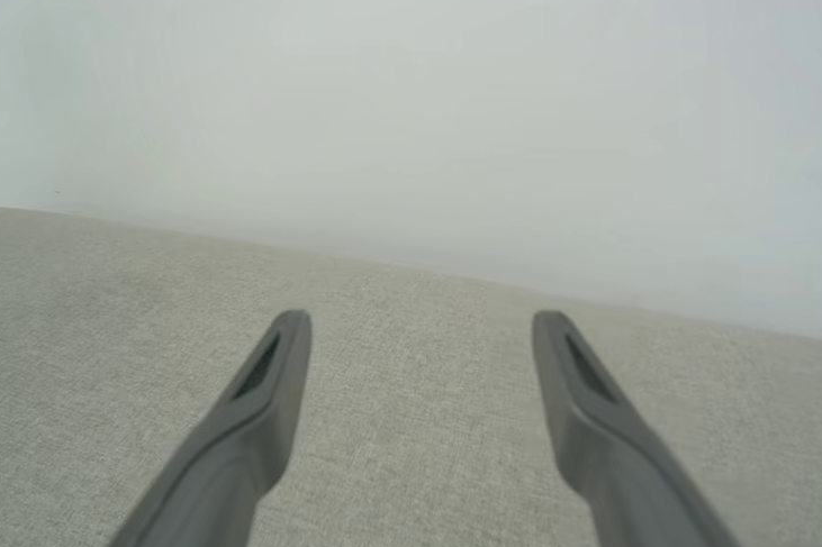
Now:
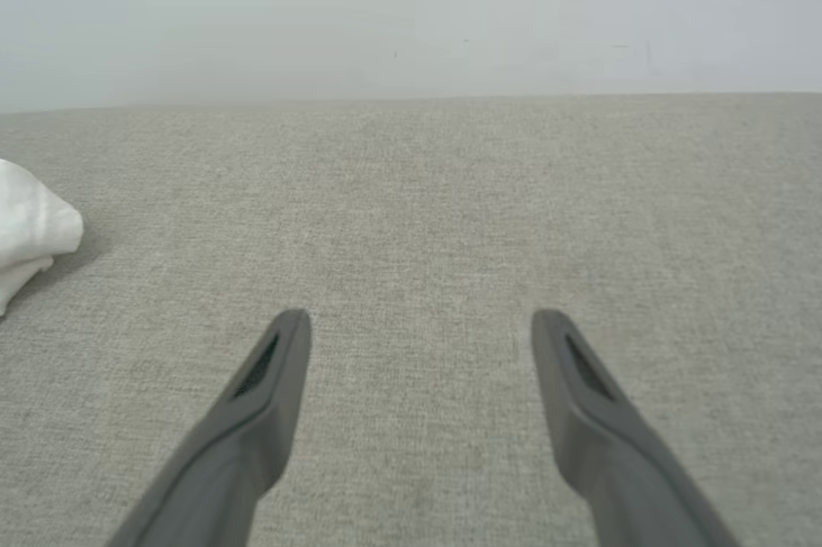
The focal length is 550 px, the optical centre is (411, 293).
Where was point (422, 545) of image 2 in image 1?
out of view
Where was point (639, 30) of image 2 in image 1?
[801, 260]
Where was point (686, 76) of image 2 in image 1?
out of view
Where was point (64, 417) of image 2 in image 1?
out of view
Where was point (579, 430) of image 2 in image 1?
on the gripper
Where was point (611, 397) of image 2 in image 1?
on the gripper
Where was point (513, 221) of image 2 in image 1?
[710, 485]
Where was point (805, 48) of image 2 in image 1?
out of view
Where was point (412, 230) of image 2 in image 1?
hidden
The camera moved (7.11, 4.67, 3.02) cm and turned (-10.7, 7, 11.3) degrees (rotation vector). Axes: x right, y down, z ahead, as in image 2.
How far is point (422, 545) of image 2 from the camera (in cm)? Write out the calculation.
Match in image 1: out of view, so can't triangulate
Depth by eye ≈ 15.1 cm
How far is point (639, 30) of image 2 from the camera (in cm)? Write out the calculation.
Match in image 1: (801, 260)
Lens distortion: small
With the camera's turn undone = (801, 260) rotated by (10.7, -7, -11.3) degrees = (698, 94)
Parallax in y = 94 - 30 = 64 px
Pixels from centre = 94 - 293 = -199 px
Depth = (focal length * move down - pixels from centre * move ahead) / parallax = (550 * 4.67 - (-199) * 3.02) / 64 = (2568.5 - (-600.98)) / 64 = 3169.48 / 64 = 49.5 cm
